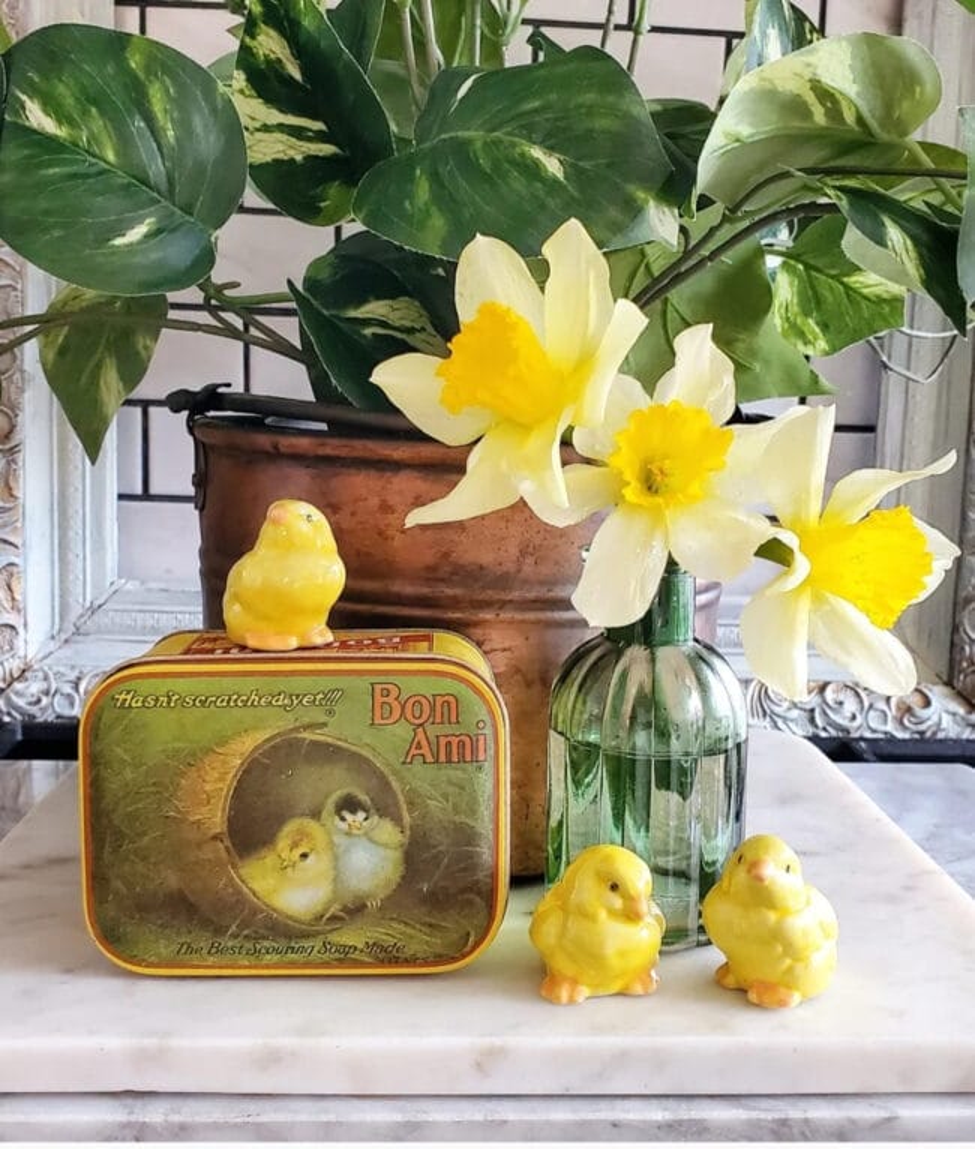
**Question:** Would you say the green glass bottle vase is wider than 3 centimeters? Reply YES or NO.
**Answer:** YES

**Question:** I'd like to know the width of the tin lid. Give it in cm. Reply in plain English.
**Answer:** I'd say 11.9 centimeters.

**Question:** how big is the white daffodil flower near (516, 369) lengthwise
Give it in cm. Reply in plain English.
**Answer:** It's about 8.8 centimeters long.

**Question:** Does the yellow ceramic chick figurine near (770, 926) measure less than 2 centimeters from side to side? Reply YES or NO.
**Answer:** NO

